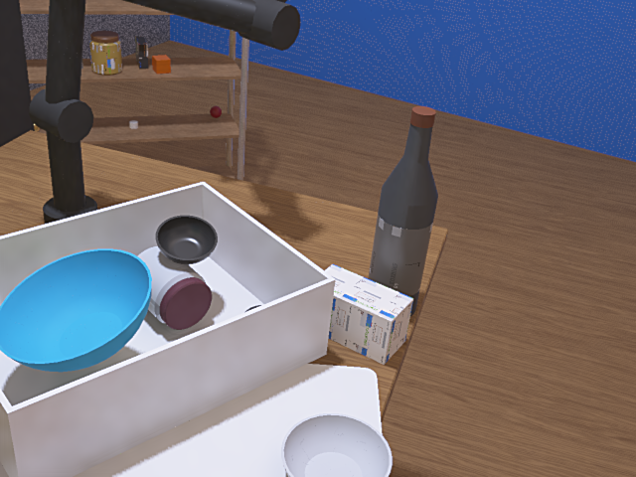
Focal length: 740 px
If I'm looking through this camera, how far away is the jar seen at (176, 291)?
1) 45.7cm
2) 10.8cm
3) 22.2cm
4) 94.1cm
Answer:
4) 94.1cm
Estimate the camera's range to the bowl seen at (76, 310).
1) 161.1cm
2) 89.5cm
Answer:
2) 89.5cm
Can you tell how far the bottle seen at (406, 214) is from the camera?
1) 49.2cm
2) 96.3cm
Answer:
2) 96.3cm
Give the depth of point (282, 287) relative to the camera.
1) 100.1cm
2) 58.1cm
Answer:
1) 100.1cm
